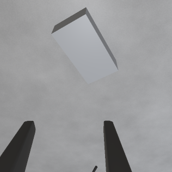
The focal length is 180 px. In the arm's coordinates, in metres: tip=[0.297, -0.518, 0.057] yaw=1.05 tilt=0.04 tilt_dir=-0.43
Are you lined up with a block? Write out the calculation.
Block: pixel (85, 46)
Where the gripper would land: (78, 46)
Offset right in the image ≈ 0.006 m
Offset up in the image ≈ 0.000 m
Image right, in the arm's axes = (cos(yaw), sin(yaw)) = (cos(1.05), sin(1.05)) = (0.498, 0.867)
Image up, in the arm's axes = (-sin(yaw), cos(yaw)) = (-0.867, 0.498)
Move = offset right × image right + offset up × image up = 0.006 × (0.498, 0.867) + 0.000 × (-0.867, 0.498) = (0.003, 0.005) m
Goal = tip + move = (0.297, -0.518) + (0.003, 0.005) = (0.300, -0.513) m
Distance to move = √(0.003² + 0.005²) = 0.006 m
Lined up (within 0.02 m)? 0.006 < 0.02, so yes
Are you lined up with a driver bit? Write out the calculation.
Driver bit: pixel (93, 171)
Where the gripper would land: (78, 46)
Offset right in the image ≈ 0.015 m
Offset up in the image ≈ -0.238 m
Image right, in the arm's axes = (cos(yaw), sin(yaw)) = (cos(1.05), sin(1.05)) = (0.498, 0.867)
Image up, in the arm's axes = (-sin(yaw), cos(yaw)) = (-0.867, 0.498)
Move = offset right × image right + offset up × image up = 0.015 × (0.498, 0.867) + (-0.238) × (-0.867, 0.498) = (0.214, -0.106) m
Goal = tip + move = (0.297, -0.518) + (0.214, -0.106) = (0.511, -0.624) m
Distance to move = √(0.214² + (-0.106)²) = 0.239 m
Lined up (within 0.02 m)? 0.239 ≥ 0.02, so no
